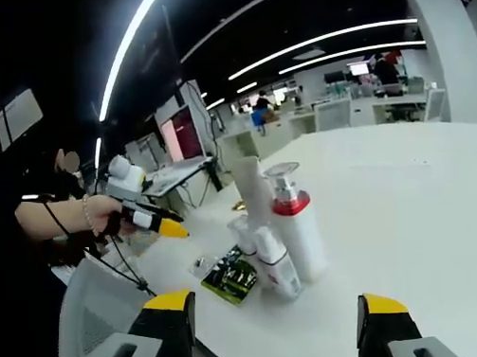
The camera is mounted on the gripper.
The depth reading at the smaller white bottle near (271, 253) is 212 mm.
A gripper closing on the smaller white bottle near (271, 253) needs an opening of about 33 mm.
